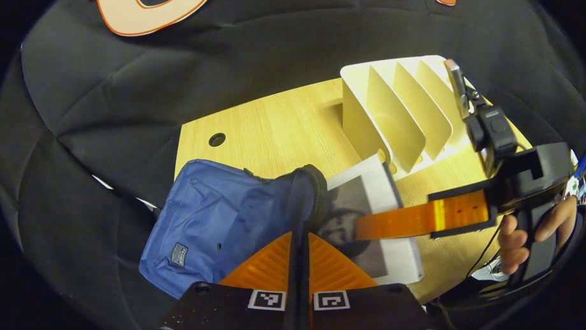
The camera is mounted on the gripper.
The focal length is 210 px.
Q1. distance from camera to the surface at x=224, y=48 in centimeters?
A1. About 41.9 centimetres.

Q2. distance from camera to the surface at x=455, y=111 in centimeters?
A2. About 35.7 centimetres.

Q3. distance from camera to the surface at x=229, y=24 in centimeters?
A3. About 35.2 centimetres.

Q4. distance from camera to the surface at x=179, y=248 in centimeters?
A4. About 28.9 centimetres.

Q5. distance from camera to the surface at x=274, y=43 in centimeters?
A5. About 44.7 centimetres.

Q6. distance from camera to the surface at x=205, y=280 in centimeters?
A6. About 25.8 centimetres.

